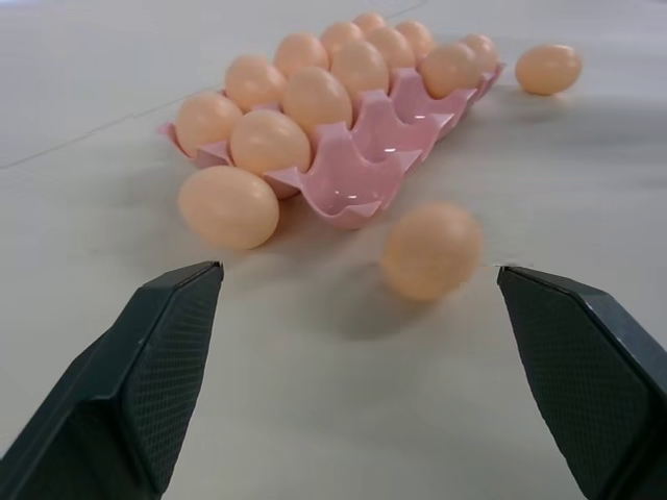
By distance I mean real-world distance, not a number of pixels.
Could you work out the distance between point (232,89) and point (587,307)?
8.6 inches
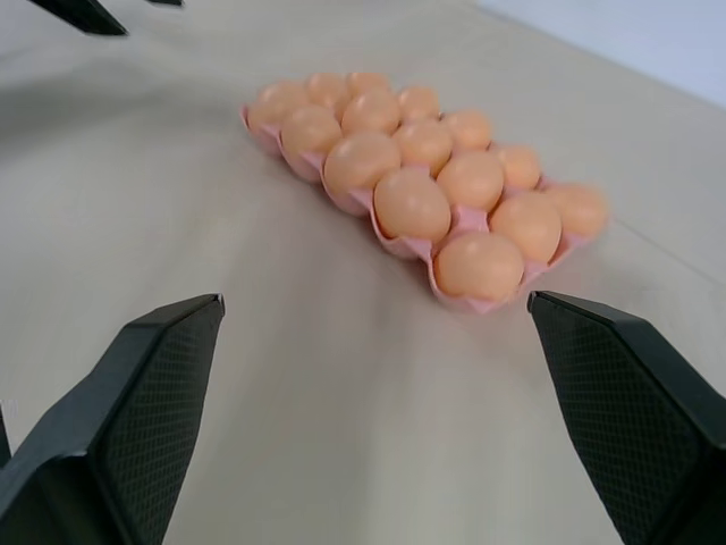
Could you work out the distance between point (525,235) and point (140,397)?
8.9 inches
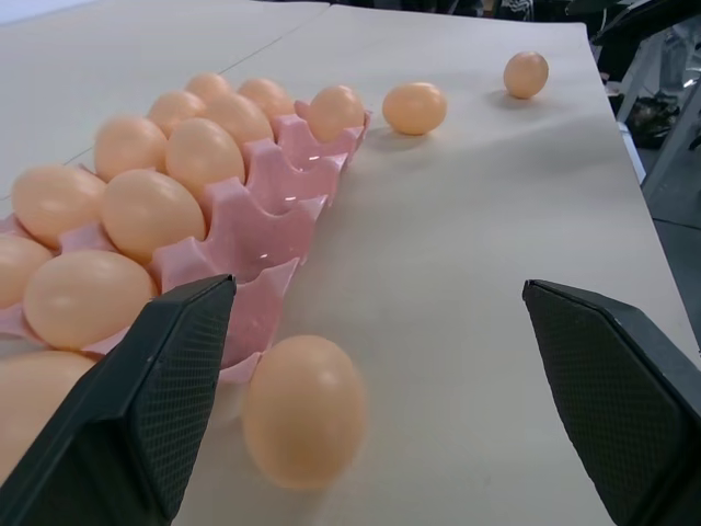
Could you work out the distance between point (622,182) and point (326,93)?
8.3 inches
